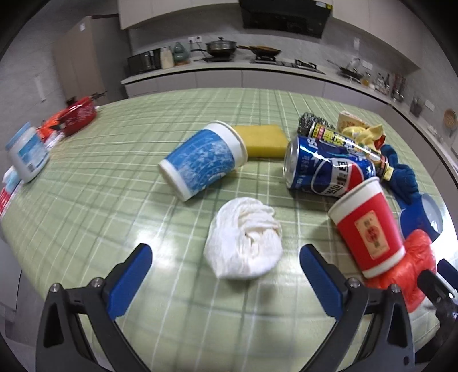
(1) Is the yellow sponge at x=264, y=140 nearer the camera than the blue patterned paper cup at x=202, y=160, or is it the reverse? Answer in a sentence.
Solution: Between the yellow sponge at x=264, y=140 and the blue patterned paper cup at x=202, y=160, the one that comes first in depth is the blue patterned paper cup.
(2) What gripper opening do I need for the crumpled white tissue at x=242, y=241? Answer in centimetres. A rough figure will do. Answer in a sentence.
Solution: The width across the crumpled white tissue at x=242, y=241 works out to 6 centimetres.
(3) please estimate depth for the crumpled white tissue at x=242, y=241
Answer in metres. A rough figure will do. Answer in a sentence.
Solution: The crumpled white tissue at x=242, y=241 has a depth from the camera of 0.14 metres.
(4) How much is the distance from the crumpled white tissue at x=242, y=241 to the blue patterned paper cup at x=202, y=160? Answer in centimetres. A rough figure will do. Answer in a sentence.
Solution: Measured in 3D, the distance from the crumpled white tissue at x=242, y=241 to the blue patterned paper cup at x=202, y=160 is 9 centimetres.
